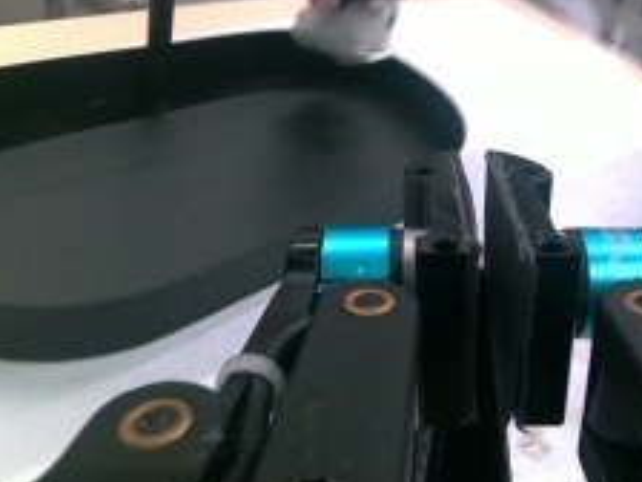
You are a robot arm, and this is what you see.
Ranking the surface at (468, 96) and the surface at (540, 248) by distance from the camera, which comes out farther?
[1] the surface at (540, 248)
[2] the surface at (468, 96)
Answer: 2
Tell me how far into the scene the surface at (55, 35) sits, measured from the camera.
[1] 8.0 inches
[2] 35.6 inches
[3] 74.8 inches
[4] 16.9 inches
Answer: 4
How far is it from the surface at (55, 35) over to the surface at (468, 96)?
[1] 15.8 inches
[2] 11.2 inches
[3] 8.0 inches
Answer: 2
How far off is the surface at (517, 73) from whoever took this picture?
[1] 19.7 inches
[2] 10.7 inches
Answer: 1
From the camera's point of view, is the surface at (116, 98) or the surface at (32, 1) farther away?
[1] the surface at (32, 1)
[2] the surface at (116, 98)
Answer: 1
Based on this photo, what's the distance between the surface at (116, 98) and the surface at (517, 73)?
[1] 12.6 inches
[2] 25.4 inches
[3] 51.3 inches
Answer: 1
